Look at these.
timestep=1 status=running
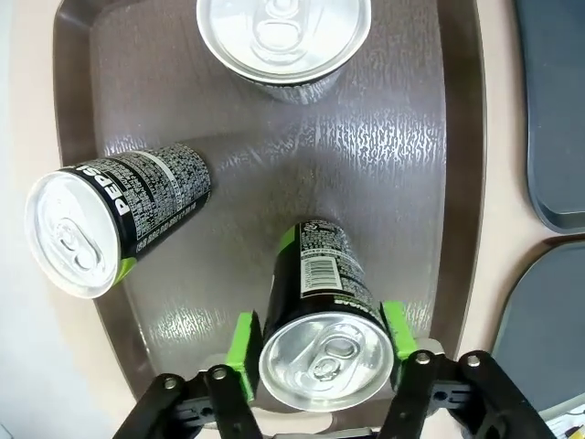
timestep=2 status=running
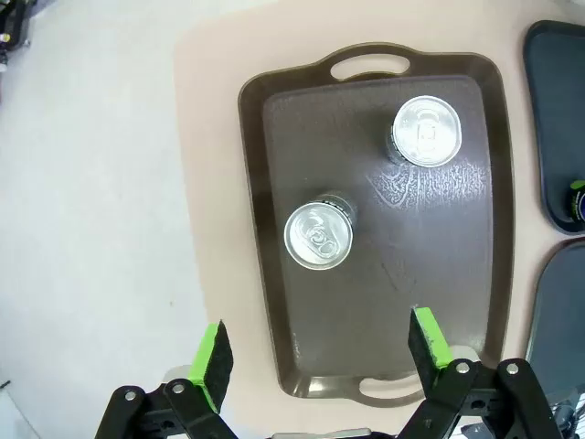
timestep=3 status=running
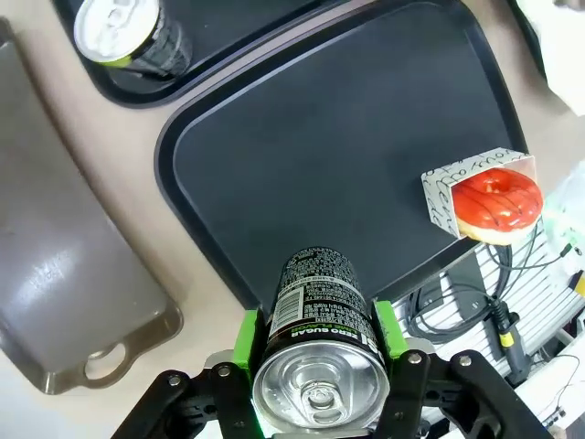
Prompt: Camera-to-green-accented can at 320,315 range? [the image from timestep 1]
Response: The picture puts the green-accented can at 320,315 at a depth of 4.4 inches.

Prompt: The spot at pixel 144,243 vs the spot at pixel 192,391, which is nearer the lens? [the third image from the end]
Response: When the spot at pixel 144,243 and the spot at pixel 192,391 are compared by distance to the camera, the closer is the spot at pixel 192,391.

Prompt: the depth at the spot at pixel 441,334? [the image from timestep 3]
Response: In camera coordinates, the spot at pixel 441,334 has a depth of 21.9 inches.

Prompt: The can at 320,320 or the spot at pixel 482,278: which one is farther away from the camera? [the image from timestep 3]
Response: Of the can at 320,320 and the spot at pixel 482,278, the camera is farther from the spot at pixel 482,278.

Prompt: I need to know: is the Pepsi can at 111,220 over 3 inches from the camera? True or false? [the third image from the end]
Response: True

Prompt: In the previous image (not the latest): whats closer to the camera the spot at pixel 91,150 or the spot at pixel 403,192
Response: Between the spot at pixel 91,150 and the spot at pixel 403,192, the lens is nearest to the spot at pixel 403,192.

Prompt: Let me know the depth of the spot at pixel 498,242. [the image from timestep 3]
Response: From where the picture was taken, the spot at pixel 498,242 is about 9.5 inches away.

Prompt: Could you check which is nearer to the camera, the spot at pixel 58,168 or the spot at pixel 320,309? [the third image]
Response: Looking at the spot at pixel 58,168 and the spot at pixel 320,309, what sits nearer the lens is the spot at pixel 320,309.

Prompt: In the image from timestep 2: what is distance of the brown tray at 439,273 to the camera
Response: The scene depth at the brown tray at 439,273 is 13.8 inches.

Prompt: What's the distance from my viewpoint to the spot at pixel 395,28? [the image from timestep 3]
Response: The camera sees the spot at pixel 395,28 at a depth of 10.1 inches.

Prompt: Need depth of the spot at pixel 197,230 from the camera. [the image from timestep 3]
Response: The distance between the camera and the spot at pixel 197,230 comes out to 11.5 inches.

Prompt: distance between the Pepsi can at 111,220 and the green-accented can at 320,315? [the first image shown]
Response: A straight line from the Pepsi can at 111,220 to the green-accented can at 320,315 would be 3.2 inches long.

